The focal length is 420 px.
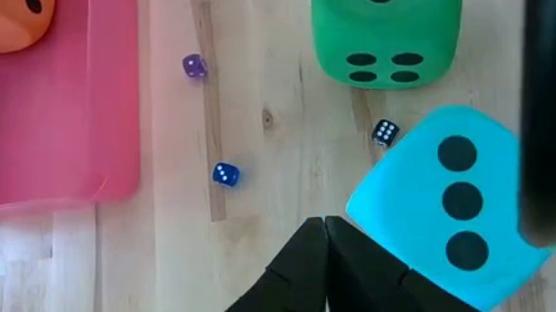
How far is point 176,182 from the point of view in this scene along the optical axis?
1.001ft

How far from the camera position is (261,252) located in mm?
278

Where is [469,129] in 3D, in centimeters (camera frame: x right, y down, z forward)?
(8.6, -1.2, 18.5)

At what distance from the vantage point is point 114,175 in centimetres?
28.2

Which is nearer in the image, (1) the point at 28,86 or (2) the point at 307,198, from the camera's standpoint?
(2) the point at 307,198

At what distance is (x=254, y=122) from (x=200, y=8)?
11.0cm

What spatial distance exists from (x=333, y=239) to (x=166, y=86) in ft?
0.87

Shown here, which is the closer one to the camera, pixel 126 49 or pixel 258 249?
pixel 258 249

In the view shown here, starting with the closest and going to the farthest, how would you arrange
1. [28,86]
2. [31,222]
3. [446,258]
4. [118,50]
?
1. [446,258]
2. [118,50]
3. [31,222]
4. [28,86]

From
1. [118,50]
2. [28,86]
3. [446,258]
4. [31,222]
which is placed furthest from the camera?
[28,86]

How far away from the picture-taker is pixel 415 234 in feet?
0.59

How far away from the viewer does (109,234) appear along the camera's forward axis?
0.31m

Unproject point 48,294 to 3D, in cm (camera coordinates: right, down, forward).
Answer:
(-17.2, 10.4, 31.2)

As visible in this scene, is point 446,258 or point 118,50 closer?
point 446,258

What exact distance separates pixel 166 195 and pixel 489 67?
0.24 metres

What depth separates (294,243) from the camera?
8.7 cm

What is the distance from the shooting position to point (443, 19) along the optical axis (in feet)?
0.67

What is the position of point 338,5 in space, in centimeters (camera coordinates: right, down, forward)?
(3.2, -7.8, 21.7)

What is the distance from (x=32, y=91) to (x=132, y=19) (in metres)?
0.11

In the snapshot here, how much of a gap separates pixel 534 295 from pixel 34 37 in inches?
16.38

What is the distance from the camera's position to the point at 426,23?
0.20m

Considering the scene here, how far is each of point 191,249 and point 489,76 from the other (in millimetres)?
230

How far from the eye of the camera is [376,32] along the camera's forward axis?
8.37 inches
